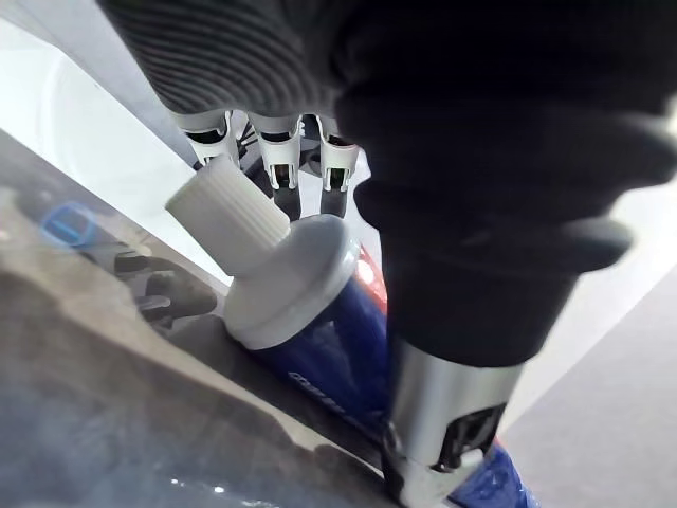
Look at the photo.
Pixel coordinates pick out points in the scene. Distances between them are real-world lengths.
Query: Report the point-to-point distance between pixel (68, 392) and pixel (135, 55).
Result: 0.079 m.
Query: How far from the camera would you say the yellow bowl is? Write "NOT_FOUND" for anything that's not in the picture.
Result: NOT_FOUND
